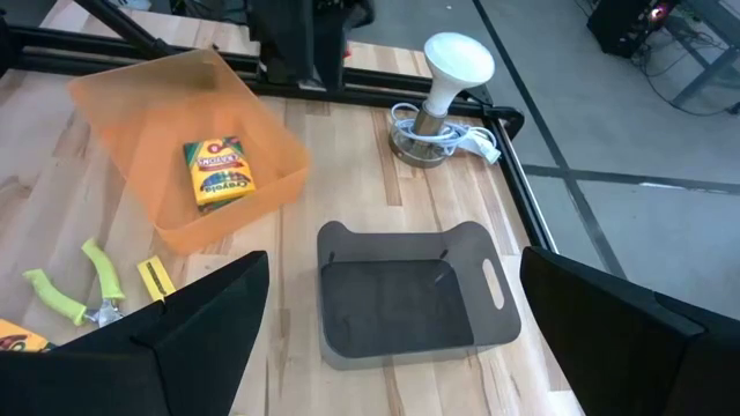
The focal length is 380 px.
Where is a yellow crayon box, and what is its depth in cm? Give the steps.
Position in the image: (214, 156)
Edges: (192, 179), (247, 163)
Size in the image = √((247 - 192)² + (179 - 163)²) = 57 px
Physical size ≈ 6.7 cm
Depth = focal length · physical size / size in the image = 380 · 6.7 / 57 = 44.7 cm
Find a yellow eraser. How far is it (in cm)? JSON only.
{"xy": [153, 272], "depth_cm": 38.9}
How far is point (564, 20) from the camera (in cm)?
314.0
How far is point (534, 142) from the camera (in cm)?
209.4
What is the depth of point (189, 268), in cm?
40.8
